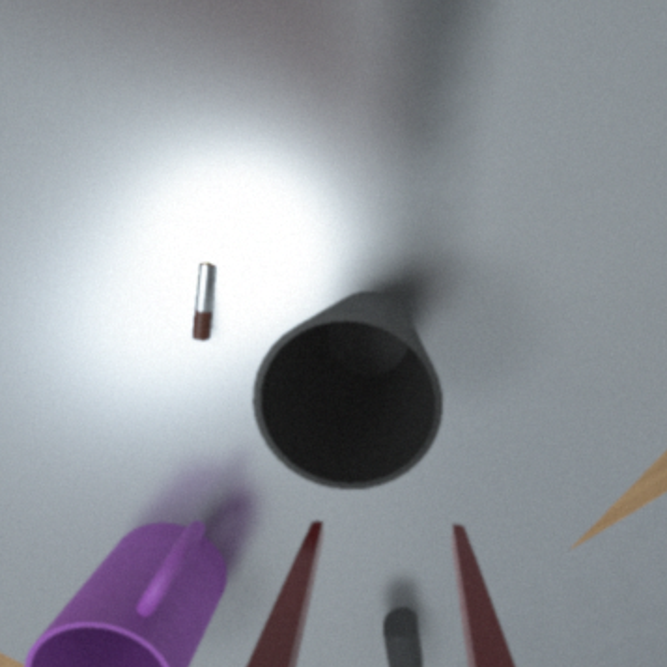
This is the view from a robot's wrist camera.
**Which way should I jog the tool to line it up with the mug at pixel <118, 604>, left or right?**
left

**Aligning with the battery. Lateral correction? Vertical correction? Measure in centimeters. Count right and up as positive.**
[-10.5, 3.6]

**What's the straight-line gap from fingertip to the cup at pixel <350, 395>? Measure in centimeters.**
14.0

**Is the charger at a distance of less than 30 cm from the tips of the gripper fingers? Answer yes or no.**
yes

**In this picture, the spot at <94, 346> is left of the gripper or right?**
left

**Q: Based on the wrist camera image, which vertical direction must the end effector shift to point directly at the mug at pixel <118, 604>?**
down

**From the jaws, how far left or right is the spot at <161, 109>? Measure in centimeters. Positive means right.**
-11.9

